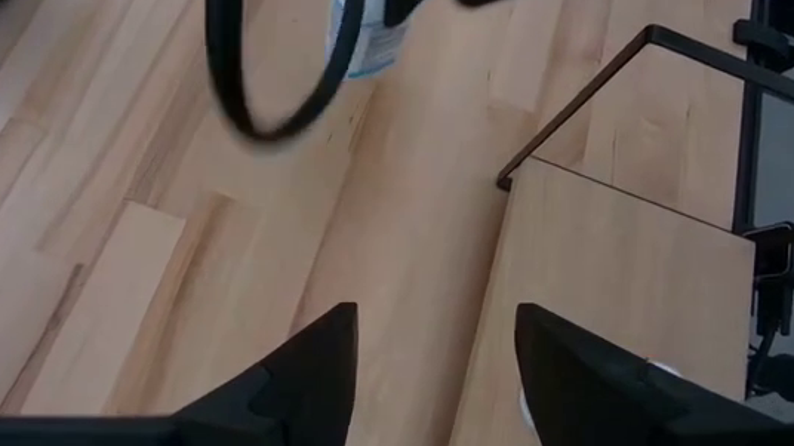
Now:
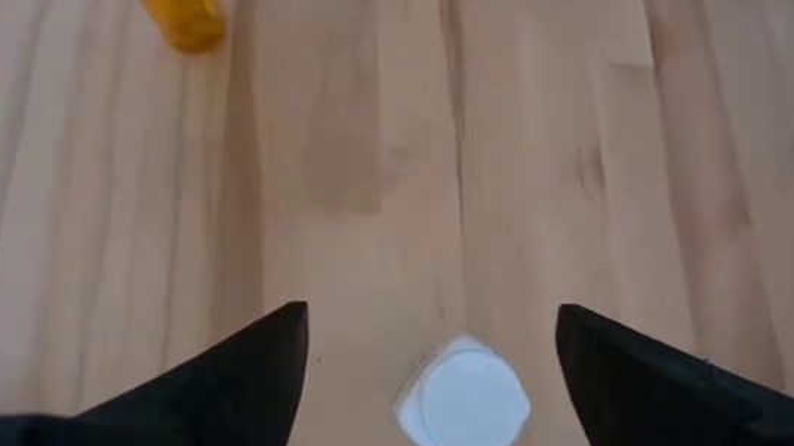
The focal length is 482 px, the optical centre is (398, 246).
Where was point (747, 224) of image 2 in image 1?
[599, 62]
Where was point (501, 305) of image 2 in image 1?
[421, 39]
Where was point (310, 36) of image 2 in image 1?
out of view
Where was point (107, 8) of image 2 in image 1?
out of view
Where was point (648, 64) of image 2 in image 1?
out of view
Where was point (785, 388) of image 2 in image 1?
[584, 155]
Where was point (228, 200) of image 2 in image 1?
out of view
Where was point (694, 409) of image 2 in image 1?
on the gripper
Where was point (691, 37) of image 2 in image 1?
out of view
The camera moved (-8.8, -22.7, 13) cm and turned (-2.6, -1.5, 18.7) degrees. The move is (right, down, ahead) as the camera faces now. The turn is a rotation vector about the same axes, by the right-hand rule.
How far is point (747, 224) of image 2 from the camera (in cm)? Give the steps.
Match in image 1: (599, 62)
Lens distortion: small
Without the rotation = (599, 62) rotated by (2.6, 1.5, -18.7) degrees = (543, -24)
Parallax in y = -24 - 224 = -248 px
Pixels from centre = -24 - 246 = -270 px
Depth = (focal length * move down - pixels from centre * move ahead) / parallax = (482 * (-22.7) - (-270) * 13) / (-248) = (-10941.4 - (-3510)) / (-248) = -7431.4 / (-248) = 30.0 cm
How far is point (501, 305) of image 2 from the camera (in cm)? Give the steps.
Match in image 1: (421, 39)
Lens distortion: small
Without the rotation = (421, 39) rotated by (2.6, 1.5, -18.7) degrees = (361, 15)
Parallax in y = 15 - 305 = -290 px
Pixels from centre = 15 - 246 = -231 px
Depth = (focal length * move down - pixels from centre * move ahead) / parallax = (482 * (-22.7) - (-231) * 13) / (-290) = (-10941.4 - (-3003)) / (-290) = -7938.4 / (-290) = 27.4 cm
